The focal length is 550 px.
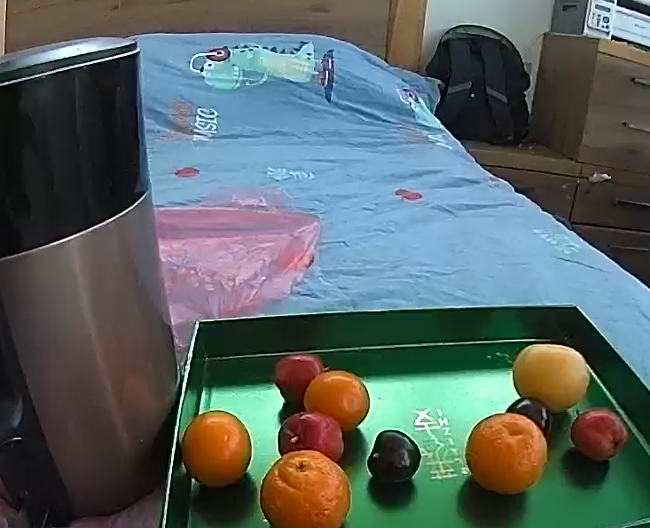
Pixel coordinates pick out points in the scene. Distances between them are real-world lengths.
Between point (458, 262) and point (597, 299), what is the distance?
0.485 ft

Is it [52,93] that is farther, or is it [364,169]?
[364,169]

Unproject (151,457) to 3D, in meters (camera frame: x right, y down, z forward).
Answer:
(-0.101, 0.104, 0.285)

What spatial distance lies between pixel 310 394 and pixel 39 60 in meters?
0.236

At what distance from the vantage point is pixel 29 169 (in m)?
0.197

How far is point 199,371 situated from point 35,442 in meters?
0.146

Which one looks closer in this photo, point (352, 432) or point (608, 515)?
point (608, 515)

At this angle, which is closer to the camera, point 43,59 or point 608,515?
point 43,59

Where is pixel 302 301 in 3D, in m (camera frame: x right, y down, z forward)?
(-0.019, 0.031, 0.463)

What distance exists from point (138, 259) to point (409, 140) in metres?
1.024

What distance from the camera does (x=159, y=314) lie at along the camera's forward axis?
0.289 m

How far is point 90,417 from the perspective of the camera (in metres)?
0.250

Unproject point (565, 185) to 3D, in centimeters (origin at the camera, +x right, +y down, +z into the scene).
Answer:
(75.5, -28.2, 163.2)

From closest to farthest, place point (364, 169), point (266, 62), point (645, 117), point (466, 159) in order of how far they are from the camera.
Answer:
point (364, 169) → point (466, 159) → point (266, 62) → point (645, 117)

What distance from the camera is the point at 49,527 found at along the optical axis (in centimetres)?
24.1

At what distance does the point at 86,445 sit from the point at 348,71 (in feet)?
4.287

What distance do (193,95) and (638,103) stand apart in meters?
1.339

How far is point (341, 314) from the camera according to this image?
399 mm

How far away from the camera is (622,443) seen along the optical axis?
282mm

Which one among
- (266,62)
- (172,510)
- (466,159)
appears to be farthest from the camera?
(266,62)

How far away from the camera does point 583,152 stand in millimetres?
1592

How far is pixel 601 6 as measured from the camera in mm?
1513

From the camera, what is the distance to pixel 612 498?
26.2 cm
